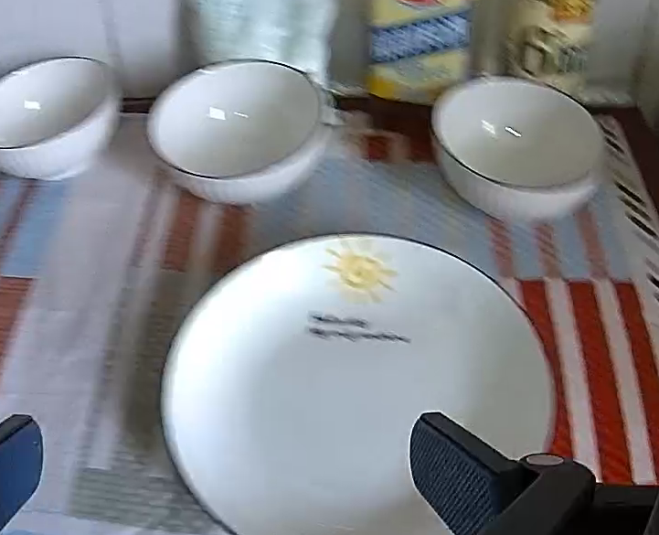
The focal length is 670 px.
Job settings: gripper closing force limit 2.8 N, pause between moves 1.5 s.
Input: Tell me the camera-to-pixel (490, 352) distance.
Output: roughly 14.3 inches
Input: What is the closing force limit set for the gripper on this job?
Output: The gripper's closing force limit is set to 2.8 N.
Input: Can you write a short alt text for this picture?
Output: A gripper reaches over a striped cloth toward a white plate with a yellow sun design, with three white bowls behind it.
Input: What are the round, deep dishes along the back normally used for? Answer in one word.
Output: Eating
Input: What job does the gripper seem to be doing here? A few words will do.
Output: Handling or arranging tableware
